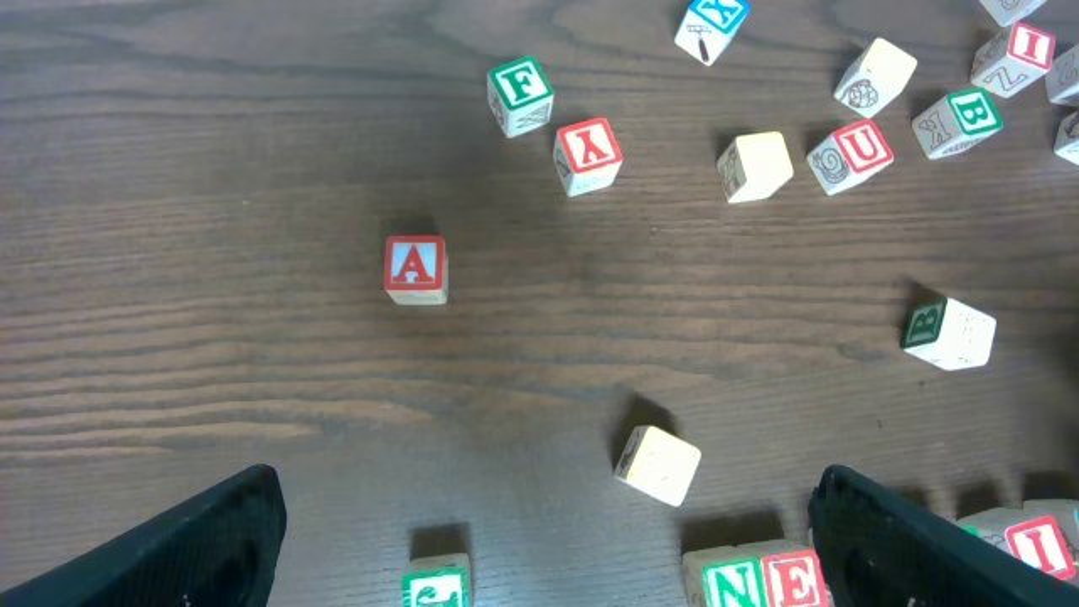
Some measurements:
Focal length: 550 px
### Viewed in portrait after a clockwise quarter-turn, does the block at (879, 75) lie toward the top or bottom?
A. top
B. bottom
B

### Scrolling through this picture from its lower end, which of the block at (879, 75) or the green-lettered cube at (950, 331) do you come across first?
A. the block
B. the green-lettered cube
B

